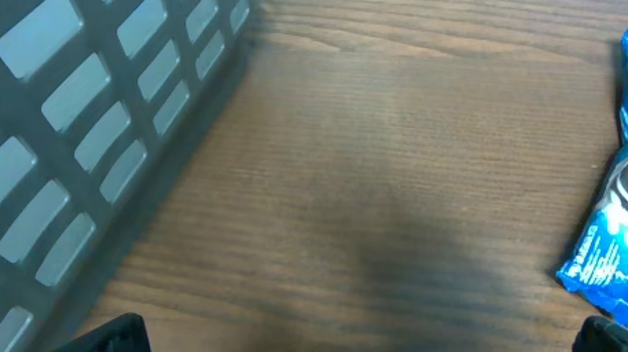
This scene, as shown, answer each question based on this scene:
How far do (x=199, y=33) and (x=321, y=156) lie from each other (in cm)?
8.8

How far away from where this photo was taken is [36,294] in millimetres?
160

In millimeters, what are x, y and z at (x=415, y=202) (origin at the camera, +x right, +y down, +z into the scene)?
(52, 14, 227)

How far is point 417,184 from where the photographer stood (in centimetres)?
23.3

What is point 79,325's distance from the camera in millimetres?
204

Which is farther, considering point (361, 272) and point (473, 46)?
point (473, 46)

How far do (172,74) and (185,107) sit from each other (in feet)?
0.072

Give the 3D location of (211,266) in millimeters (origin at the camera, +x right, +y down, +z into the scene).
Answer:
(-48, 43, 217)

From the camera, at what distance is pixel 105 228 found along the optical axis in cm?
18.4

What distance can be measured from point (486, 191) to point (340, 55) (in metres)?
0.132

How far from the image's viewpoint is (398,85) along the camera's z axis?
275mm

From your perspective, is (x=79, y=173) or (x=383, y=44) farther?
(x=383, y=44)

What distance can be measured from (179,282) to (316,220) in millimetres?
70

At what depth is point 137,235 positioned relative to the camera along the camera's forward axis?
0.229 meters

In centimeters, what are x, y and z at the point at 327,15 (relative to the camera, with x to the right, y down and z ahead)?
(1.0, -11.4, 31.9)

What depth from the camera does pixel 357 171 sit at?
24.1 cm

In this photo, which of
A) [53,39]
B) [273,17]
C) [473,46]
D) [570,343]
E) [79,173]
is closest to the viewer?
[53,39]

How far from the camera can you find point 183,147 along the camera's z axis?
0.257m

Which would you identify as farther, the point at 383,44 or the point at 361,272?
the point at 383,44

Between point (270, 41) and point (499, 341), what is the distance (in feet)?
0.754

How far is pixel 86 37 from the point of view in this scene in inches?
5.55

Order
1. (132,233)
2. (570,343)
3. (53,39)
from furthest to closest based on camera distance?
(132,233) > (570,343) > (53,39)

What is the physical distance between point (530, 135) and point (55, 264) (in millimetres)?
235
